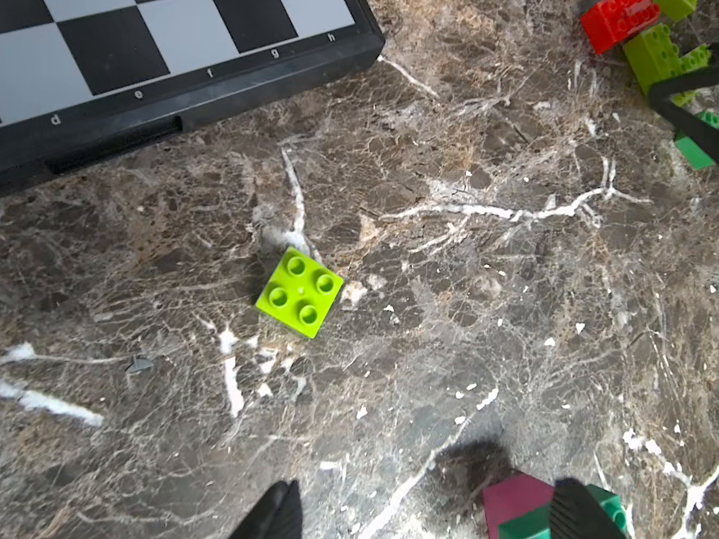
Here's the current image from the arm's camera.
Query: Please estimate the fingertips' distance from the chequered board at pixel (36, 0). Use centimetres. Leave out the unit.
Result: 22.8
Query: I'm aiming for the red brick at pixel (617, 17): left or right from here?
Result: right
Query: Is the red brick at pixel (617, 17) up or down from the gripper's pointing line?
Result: up
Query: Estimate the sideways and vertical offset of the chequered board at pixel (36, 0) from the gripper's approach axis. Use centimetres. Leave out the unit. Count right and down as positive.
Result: [-15.5, -9.1]
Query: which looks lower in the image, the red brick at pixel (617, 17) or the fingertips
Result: the fingertips
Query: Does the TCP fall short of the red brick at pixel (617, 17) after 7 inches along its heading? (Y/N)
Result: Y
